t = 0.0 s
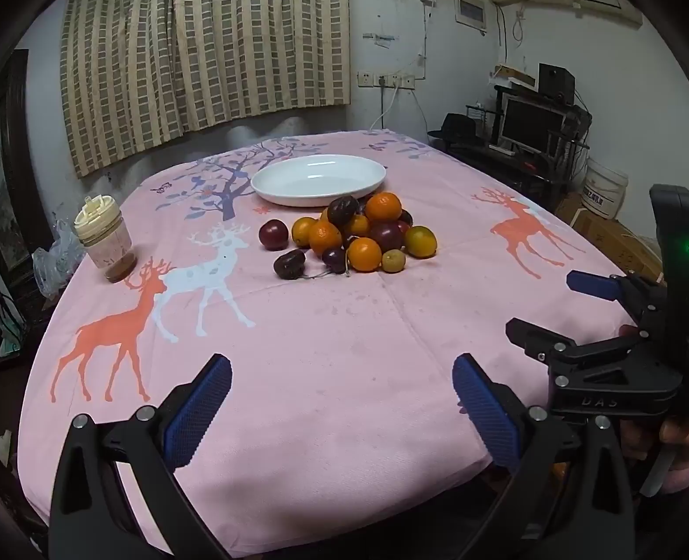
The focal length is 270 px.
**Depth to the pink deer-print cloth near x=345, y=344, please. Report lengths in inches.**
About 9.0 inches from the camera.

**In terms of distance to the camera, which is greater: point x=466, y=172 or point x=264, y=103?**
The farther one is point x=264, y=103.

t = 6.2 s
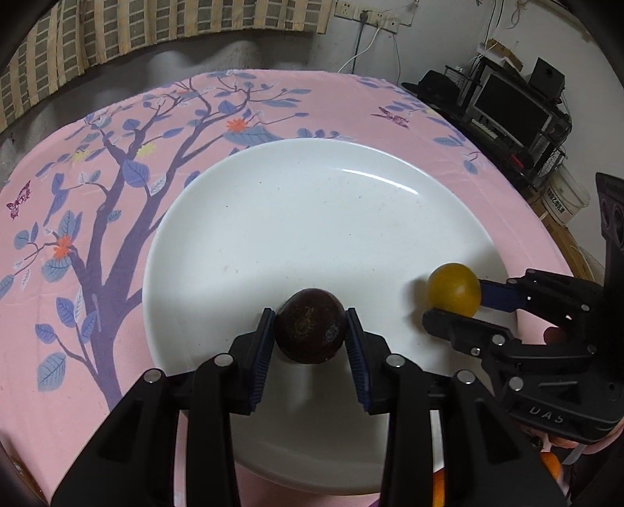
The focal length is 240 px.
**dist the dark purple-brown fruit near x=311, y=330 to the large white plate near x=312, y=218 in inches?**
Estimated: 3.8 inches.

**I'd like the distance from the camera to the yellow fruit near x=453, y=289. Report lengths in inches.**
It's 4.6 inches away.

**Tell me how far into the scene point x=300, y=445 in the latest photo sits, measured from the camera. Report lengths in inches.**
Depth: 3.6 inches.

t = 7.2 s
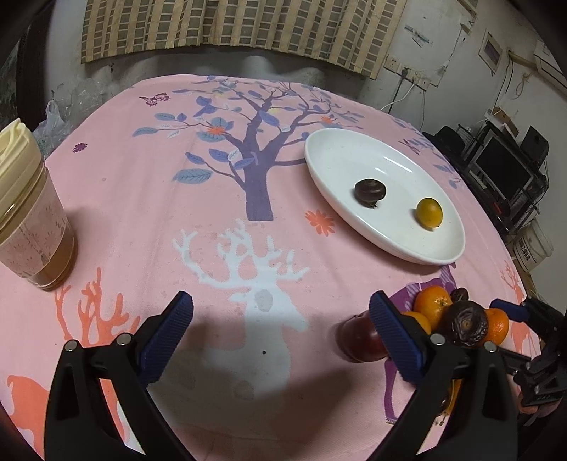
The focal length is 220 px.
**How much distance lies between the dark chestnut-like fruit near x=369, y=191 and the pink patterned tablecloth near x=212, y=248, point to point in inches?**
6.8 inches or so.

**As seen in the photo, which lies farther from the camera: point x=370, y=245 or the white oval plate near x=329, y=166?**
My answer is the white oval plate near x=329, y=166.

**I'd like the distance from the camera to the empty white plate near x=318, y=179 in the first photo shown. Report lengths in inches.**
Its depth is about 20.6 inches.

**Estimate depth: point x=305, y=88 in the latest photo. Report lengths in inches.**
It's about 19.4 inches away.

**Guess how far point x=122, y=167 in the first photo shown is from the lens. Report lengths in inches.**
About 35.6 inches.

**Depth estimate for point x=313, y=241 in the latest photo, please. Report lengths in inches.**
7.6 inches, roughly.

